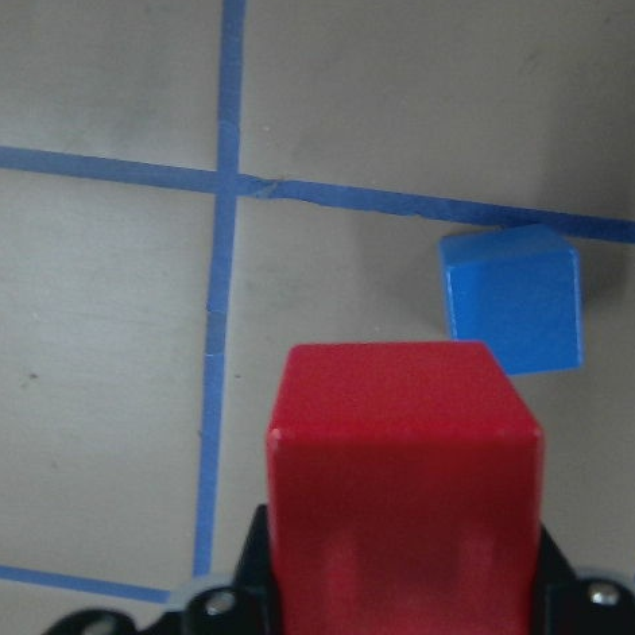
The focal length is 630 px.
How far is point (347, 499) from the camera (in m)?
0.12
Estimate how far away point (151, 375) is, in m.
0.32
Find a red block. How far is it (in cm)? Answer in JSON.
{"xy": [406, 445], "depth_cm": 11.5}
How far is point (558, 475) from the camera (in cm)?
31.7
